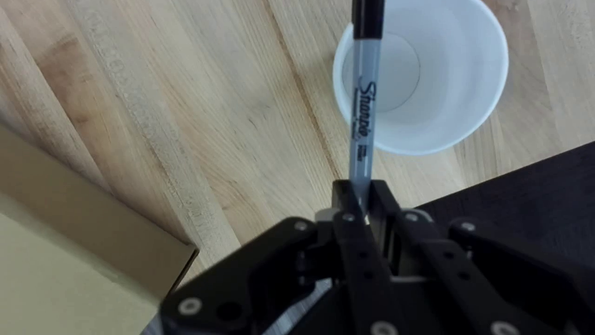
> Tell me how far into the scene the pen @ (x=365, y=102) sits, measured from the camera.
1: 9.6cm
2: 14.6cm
2
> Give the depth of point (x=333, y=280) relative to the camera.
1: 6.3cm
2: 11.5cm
2
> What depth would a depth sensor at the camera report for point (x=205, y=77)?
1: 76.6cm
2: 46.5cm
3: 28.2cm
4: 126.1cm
3
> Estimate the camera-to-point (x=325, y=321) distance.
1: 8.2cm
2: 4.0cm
1
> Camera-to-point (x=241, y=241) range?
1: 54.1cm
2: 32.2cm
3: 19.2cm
2
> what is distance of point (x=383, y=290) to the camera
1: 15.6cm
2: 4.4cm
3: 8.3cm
3
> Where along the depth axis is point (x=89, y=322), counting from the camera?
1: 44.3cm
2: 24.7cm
2
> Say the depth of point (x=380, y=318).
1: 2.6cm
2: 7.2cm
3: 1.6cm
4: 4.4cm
2
